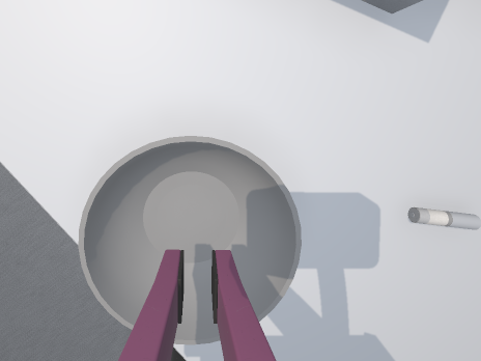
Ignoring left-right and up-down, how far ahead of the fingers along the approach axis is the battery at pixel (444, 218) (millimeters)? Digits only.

43

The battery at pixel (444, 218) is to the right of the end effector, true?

yes

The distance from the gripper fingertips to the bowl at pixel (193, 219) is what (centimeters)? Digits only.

4.6

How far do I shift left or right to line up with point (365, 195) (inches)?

right 4.6

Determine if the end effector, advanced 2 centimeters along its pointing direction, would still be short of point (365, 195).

yes

